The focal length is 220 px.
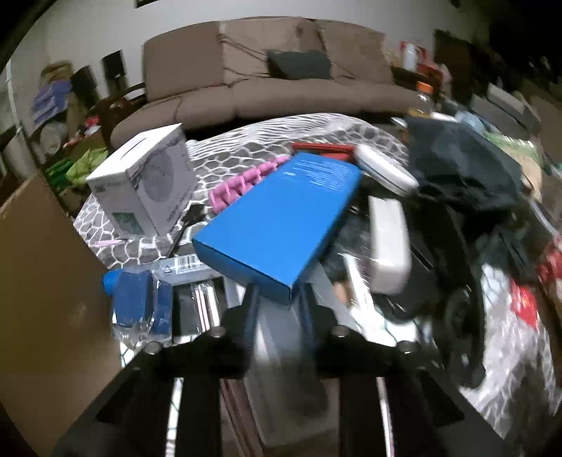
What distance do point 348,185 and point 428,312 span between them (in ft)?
0.438

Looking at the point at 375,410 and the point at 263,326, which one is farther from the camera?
the point at 263,326

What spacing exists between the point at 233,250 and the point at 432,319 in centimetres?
16.6

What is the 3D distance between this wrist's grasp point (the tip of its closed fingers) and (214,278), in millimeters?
80

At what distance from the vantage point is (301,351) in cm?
11.3

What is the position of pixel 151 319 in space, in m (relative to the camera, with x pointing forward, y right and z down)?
(0.136, -0.097, 0.063)

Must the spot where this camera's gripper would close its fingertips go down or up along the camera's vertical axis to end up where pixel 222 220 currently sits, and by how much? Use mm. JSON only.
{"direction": "up", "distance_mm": 46}

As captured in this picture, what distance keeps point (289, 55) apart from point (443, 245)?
55.80 inches

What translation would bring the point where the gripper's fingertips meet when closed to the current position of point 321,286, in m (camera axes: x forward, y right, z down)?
(0.015, 0.029, 0.000)

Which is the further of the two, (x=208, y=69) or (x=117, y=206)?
(x=208, y=69)

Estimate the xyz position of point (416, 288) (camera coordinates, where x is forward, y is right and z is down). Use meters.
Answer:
(0.160, 0.120, 0.046)

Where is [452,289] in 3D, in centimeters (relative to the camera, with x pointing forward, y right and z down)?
(13.7, 14.6, 4.5)

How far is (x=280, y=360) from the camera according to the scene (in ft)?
0.362

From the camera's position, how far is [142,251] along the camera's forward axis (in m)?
0.218

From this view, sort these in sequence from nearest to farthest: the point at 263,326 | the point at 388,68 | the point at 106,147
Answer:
1. the point at 263,326
2. the point at 106,147
3. the point at 388,68

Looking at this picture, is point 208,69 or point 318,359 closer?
point 318,359

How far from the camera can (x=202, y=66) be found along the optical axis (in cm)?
100.1

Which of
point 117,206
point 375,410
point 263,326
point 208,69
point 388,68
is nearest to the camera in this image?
point 375,410

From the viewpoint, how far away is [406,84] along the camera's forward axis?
43.90 inches

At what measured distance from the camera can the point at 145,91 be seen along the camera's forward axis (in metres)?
1.003

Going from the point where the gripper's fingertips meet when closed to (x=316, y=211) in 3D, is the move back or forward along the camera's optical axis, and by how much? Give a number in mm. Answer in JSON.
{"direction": "forward", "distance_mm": 29}

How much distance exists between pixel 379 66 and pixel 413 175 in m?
1.598

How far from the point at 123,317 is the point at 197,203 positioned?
177 mm

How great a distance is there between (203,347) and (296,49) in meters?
1.581

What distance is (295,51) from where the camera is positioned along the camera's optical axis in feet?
3.373

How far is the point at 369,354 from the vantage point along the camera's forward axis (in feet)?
0.228

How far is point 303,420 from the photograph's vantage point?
85 millimetres
